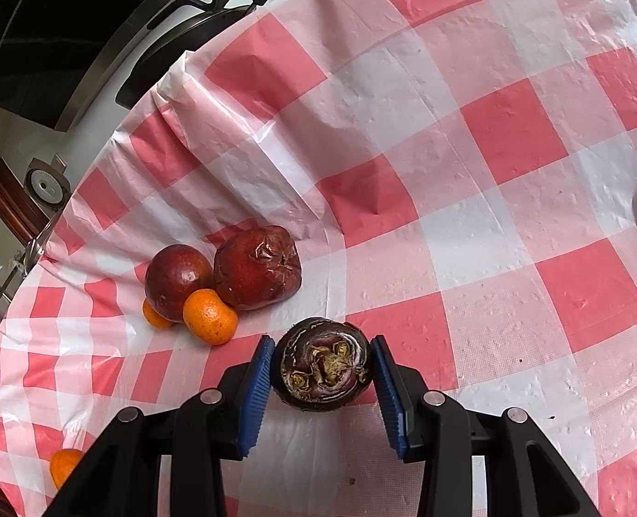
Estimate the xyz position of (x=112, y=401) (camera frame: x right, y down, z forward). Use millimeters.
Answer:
(-229, 154, 223)

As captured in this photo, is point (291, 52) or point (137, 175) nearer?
point (291, 52)

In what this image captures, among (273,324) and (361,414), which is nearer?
(361,414)

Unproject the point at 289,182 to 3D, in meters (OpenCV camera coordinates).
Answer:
(-0.019, -0.051, 0.187)

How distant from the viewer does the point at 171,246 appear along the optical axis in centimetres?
21.5

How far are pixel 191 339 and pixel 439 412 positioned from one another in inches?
8.51

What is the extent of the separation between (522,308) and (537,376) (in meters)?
0.04

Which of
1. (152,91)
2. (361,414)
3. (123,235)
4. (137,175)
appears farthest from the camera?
(123,235)

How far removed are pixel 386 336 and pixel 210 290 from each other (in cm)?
12.4

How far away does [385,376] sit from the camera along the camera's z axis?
8.8 cm

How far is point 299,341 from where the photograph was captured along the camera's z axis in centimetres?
10.9

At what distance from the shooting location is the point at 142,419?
0.202 feet

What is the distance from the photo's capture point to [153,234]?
23.5 cm

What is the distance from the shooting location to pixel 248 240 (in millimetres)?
177

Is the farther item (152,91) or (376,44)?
(152,91)

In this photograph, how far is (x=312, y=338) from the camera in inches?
4.28

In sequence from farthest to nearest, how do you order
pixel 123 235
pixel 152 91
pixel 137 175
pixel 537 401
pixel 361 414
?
1. pixel 123 235
2. pixel 137 175
3. pixel 152 91
4. pixel 361 414
5. pixel 537 401

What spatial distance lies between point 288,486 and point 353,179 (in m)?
0.18

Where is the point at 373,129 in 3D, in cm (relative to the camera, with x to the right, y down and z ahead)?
(3.2, -7.6, 15.2)

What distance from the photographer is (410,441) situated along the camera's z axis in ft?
0.20

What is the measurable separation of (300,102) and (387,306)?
0.415ft

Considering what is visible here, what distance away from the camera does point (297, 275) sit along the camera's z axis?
190 millimetres

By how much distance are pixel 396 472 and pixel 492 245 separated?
5.04 inches
